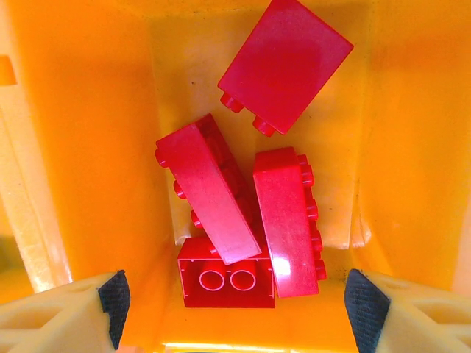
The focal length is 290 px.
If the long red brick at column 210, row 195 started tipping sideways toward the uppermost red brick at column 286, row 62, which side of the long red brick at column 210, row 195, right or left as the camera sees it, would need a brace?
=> Right
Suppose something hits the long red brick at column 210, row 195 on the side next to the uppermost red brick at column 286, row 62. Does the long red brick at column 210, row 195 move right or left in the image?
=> Left
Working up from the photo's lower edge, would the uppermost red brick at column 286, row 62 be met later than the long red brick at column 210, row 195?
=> Yes
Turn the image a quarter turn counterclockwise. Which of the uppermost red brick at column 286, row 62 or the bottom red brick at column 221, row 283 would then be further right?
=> The bottom red brick
